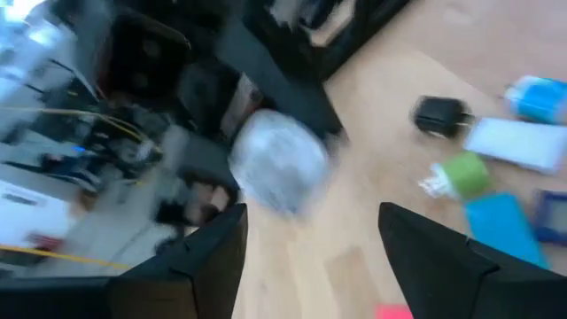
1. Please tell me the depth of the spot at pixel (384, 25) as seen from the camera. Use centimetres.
46.0
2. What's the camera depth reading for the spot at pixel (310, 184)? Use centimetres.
10.0
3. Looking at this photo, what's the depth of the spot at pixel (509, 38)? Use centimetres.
29.6
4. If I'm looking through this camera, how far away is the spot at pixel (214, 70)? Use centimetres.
16.8
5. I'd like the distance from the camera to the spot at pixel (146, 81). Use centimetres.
16.2
